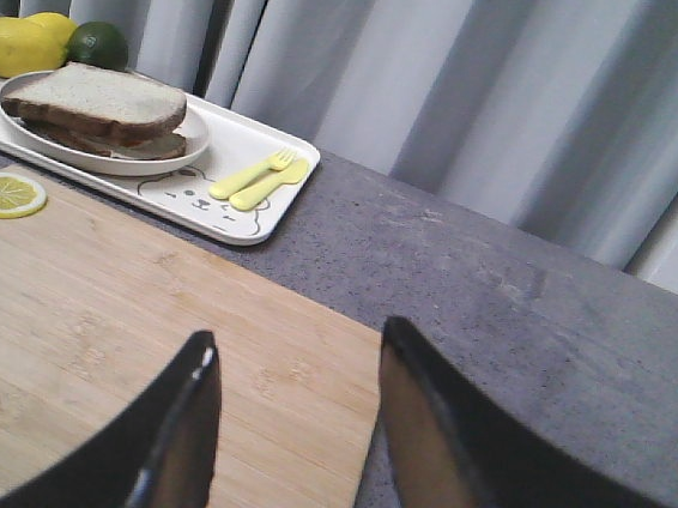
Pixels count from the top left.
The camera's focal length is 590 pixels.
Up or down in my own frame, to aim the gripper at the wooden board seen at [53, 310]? down
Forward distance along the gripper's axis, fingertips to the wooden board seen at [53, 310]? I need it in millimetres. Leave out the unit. 203
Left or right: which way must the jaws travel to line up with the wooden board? left
